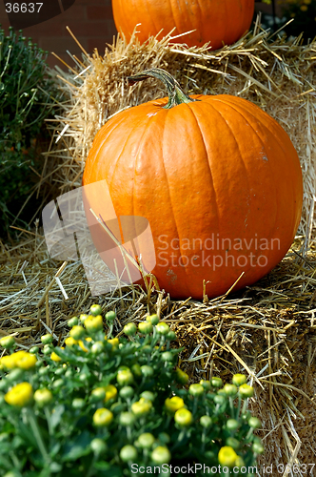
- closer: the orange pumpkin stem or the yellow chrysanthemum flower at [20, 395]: The yellow chrysanthemum flower
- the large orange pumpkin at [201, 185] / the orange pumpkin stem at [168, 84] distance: 20.2 centimetres
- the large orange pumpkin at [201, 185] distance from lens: 87.0 centimetres
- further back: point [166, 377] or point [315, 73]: Point [315, 73]
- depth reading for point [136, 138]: 89.8 centimetres
